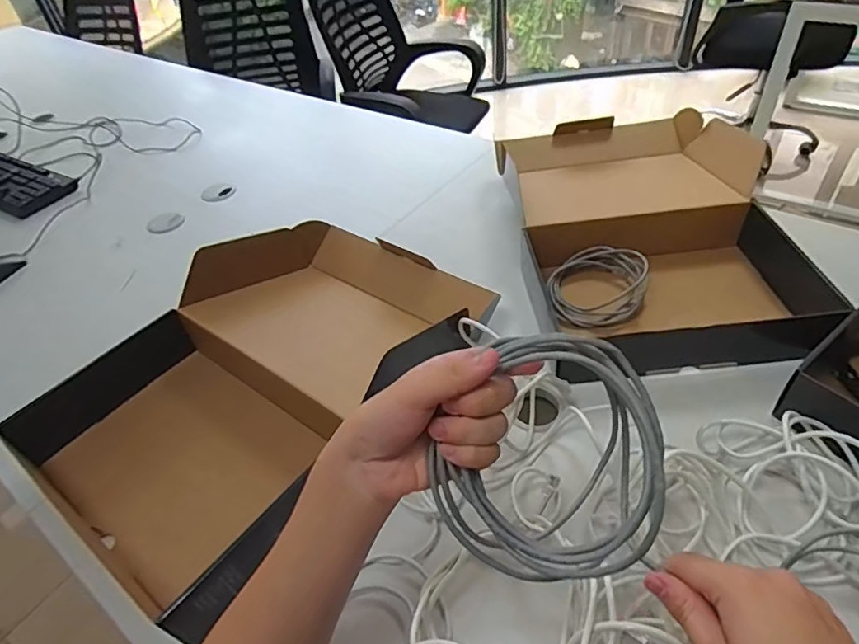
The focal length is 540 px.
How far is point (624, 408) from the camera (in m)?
0.302
